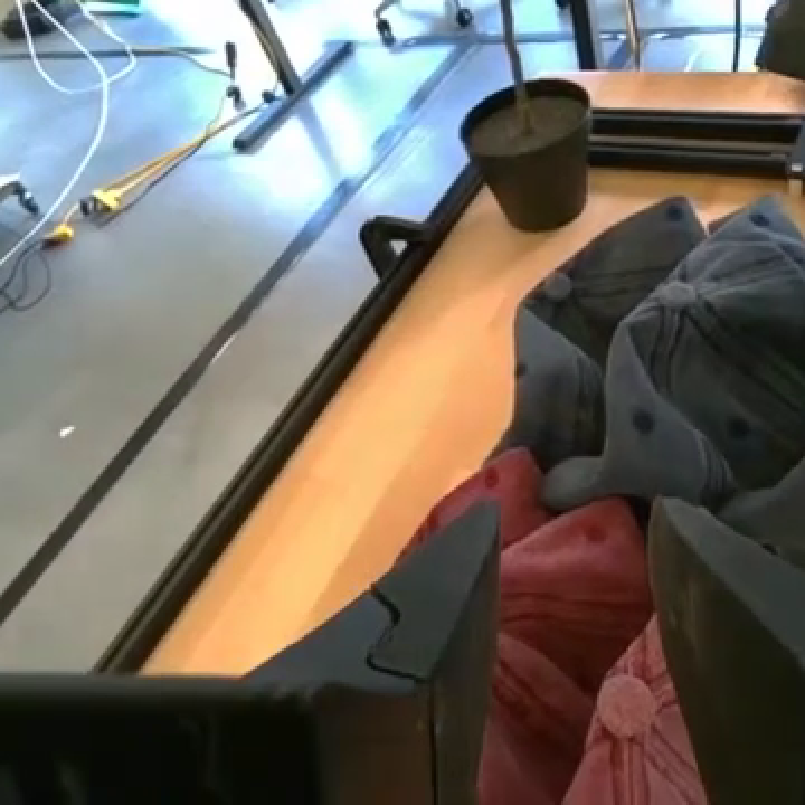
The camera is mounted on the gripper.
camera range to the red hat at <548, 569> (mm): 278
